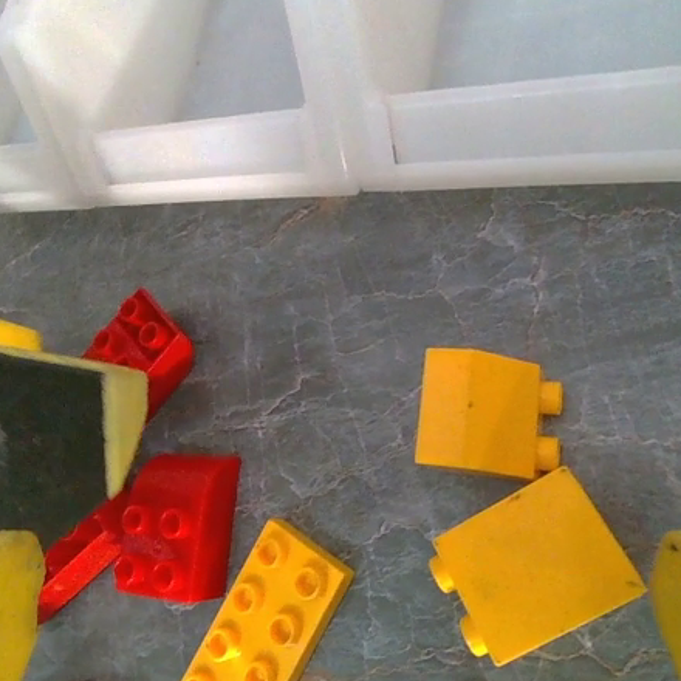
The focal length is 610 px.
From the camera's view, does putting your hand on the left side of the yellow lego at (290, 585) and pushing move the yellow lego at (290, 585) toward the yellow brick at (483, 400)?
Yes
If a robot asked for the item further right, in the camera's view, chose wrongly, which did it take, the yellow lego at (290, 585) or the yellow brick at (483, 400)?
The yellow lego
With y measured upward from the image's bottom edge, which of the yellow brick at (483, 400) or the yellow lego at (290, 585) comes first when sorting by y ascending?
The yellow lego
